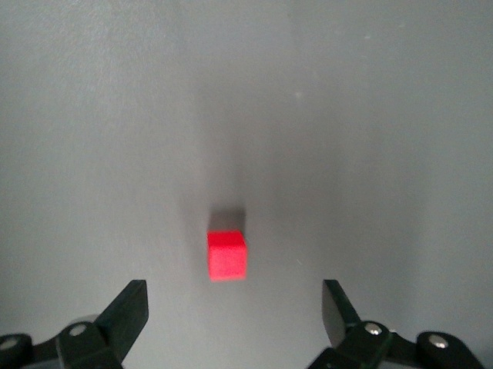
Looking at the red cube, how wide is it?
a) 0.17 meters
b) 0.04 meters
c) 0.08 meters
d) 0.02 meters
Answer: b
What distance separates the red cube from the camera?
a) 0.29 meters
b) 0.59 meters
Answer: a
